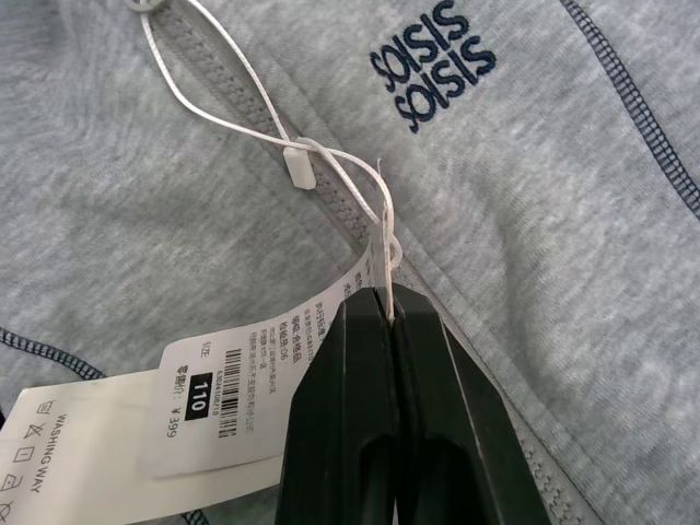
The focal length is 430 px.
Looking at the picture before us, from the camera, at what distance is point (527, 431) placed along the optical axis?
0.107m

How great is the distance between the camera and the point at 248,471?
9.6 centimetres

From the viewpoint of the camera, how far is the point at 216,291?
0.393ft

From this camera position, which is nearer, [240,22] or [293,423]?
[293,423]

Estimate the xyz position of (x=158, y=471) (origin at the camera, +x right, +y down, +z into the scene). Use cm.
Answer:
(-4.3, 4.9, 9.9)

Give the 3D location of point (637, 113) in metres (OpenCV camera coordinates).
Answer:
(0.080, -0.041, 0.116)

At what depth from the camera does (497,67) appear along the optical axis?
11.9 cm

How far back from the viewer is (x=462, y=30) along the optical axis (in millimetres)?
118

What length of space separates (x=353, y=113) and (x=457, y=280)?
53 millimetres

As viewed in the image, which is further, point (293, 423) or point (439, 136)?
point (439, 136)

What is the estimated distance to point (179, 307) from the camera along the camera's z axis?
119 millimetres

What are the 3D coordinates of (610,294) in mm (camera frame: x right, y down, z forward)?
(67, 8, 108)

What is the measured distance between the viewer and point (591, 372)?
0.339 feet

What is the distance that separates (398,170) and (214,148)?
0.052 m

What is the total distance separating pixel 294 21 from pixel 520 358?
0.357 feet

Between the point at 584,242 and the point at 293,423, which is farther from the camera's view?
the point at 584,242

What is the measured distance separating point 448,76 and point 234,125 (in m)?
0.061

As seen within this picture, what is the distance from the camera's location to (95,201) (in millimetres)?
122

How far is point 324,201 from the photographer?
0.120 metres

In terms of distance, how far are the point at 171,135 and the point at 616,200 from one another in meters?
0.123

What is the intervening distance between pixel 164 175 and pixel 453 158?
81mm
